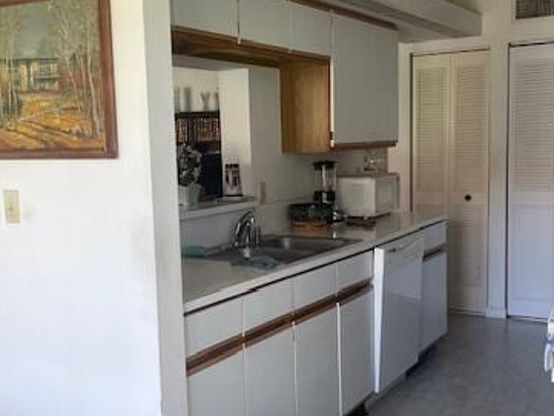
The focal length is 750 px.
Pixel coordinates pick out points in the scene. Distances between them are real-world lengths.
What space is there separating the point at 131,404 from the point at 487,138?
398 centimetres

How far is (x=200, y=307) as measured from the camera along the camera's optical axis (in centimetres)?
245

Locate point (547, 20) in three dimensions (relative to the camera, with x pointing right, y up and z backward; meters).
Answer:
(1.87, 1.29, -5.30)

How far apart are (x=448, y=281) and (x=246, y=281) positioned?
3462mm

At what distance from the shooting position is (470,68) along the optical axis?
18.3ft

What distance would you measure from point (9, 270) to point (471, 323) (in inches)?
154

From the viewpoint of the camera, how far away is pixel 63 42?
226cm

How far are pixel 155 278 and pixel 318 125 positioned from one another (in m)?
2.09

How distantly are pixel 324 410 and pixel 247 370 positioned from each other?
0.73 meters

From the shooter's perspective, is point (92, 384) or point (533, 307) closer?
point (92, 384)

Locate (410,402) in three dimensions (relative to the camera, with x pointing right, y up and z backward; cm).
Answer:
(71, -104, -397)

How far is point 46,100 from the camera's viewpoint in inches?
91.6

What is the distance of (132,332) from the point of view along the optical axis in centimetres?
225

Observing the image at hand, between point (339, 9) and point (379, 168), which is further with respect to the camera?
point (379, 168)

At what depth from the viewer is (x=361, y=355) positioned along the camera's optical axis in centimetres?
366

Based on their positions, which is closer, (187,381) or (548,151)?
(187,381)

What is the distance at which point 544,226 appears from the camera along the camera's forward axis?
17.9 ft

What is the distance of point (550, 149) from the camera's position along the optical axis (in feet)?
17.6

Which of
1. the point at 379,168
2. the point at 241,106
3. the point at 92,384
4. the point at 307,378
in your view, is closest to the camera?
the point at 92,384

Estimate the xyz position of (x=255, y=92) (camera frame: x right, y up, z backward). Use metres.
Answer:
(-0.12, 0.61, -3.96)

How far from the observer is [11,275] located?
250 cm

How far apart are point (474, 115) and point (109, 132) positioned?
393 centimetres

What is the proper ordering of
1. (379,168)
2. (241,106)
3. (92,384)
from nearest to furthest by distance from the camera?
(92,384) < (241,106) < (379,168)
